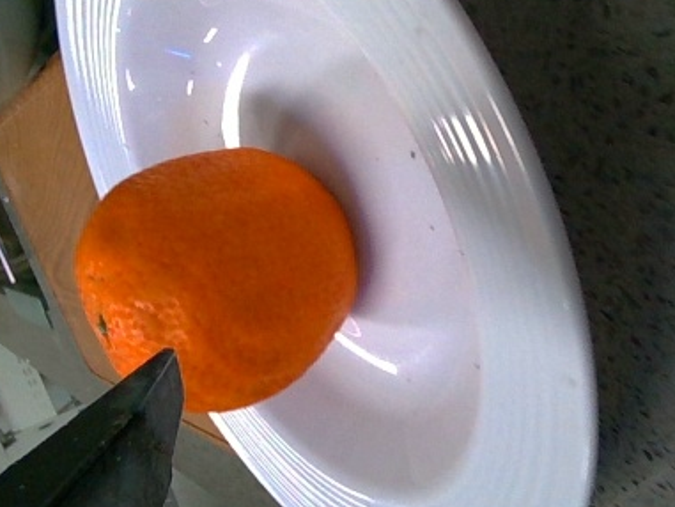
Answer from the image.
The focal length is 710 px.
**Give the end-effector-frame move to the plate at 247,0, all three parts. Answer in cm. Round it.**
Left 5 cm; up 3 cm; forward 10 cm

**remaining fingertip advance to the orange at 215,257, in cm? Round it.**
6 cm

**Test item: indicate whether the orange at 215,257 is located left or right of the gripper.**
Left

